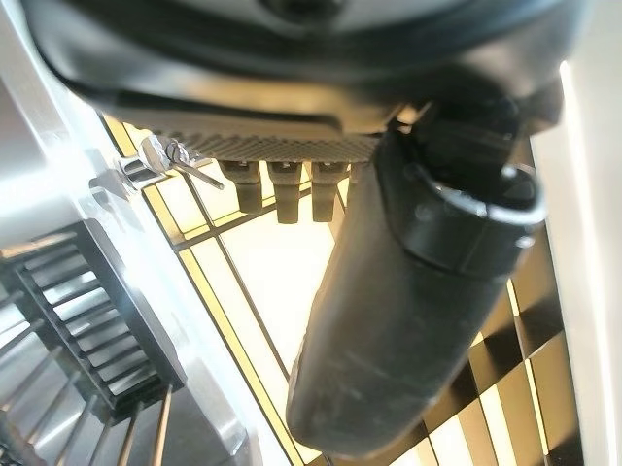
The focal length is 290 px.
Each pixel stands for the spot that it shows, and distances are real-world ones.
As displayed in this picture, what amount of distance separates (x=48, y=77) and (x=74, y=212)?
0.487 feet

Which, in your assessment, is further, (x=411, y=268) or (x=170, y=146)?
(x=170, y=146)

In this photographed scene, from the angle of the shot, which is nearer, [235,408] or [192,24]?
[192,24]

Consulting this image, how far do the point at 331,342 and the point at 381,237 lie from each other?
0.099 ft

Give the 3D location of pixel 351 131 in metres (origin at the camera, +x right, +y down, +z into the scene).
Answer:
(0.006, -0.024, 0.061)

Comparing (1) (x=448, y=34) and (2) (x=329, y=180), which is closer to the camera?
(1) (x=448, y=34)

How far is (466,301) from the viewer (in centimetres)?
6.0

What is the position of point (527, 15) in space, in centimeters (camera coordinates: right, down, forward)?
(2.9, -3.2, 4.1)

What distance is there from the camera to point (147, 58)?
0.04 m

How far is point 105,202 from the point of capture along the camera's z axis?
35.9 centimetres

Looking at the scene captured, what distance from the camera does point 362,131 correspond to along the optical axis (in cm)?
6.2

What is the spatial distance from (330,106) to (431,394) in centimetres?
6.8

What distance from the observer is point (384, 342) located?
0.07m

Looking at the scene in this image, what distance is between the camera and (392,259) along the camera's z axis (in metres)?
0.06

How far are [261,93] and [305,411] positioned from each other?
0.08 meters

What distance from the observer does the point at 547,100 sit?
0.05 meters

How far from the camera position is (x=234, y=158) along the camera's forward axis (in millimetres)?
86
